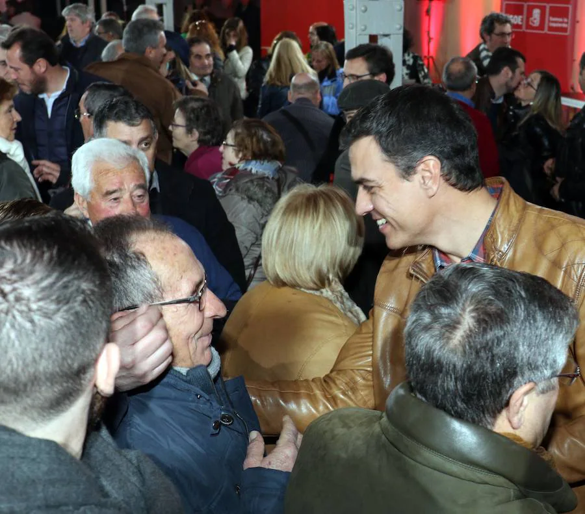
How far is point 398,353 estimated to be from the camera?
251 cm

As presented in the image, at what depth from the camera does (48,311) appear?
1166 mm

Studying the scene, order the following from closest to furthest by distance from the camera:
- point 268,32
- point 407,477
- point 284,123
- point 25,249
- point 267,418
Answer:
point 25,249 → point 407,477 → point 267,418 → point 284,123 → point 268,32

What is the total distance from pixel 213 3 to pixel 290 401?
44.8 feet

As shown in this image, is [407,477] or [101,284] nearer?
[101,284]

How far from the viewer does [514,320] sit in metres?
1.52

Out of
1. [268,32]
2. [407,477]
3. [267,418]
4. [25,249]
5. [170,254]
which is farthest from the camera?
[268,32]

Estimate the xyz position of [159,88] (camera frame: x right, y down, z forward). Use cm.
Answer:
(-108, -137, 631)

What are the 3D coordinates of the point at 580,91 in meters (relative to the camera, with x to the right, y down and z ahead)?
(3.10, -1.79, 8.36)

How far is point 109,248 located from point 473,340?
3.11 feet

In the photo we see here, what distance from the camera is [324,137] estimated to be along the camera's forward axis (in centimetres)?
623

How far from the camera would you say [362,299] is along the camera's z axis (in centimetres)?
440

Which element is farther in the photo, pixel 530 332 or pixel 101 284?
pixel 530 332

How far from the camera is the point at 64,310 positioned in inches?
46.5

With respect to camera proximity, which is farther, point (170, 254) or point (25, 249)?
point (170, 254)

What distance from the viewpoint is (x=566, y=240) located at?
2.22 meters

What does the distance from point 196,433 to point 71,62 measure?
8.49 metres

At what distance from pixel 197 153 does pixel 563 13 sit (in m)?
5.32

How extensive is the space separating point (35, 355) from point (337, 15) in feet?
44.5

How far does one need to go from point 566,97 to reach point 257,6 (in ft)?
24.8

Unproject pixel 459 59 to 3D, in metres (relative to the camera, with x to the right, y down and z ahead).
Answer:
(1.39, -1.64, 6.43)

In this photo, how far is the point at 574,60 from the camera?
868 centimetres

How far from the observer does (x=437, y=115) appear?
2.31 meters
